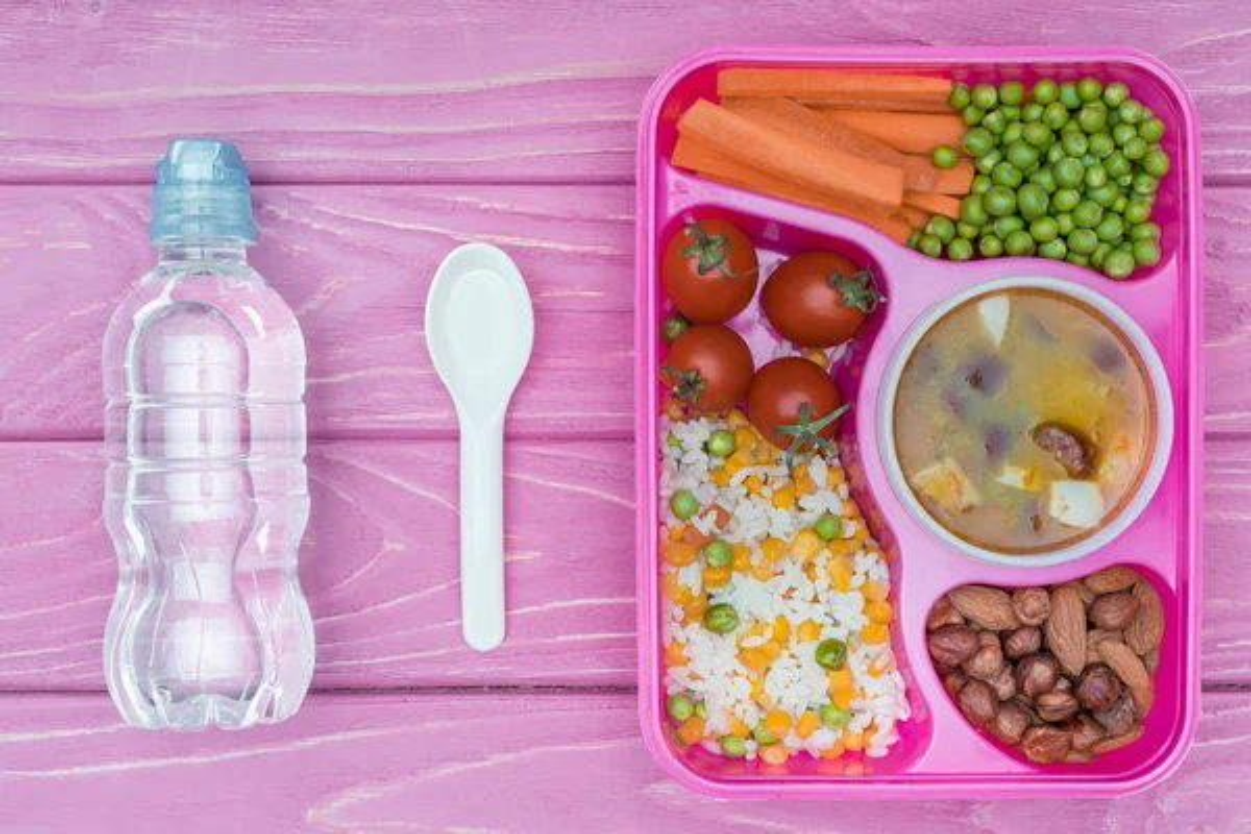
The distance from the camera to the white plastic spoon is 58 centimeters.
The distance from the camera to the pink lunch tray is 57 centimeters.
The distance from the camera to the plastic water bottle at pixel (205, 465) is 59 centimeters.
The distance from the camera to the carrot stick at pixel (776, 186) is 57 centimeters.
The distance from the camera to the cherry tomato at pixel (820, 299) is 56 centimeters.
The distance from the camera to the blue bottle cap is 55 centimeters.
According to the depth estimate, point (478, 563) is 58 centimeters from the camera.
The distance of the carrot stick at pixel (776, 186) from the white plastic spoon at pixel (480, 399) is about 12 centimeters.
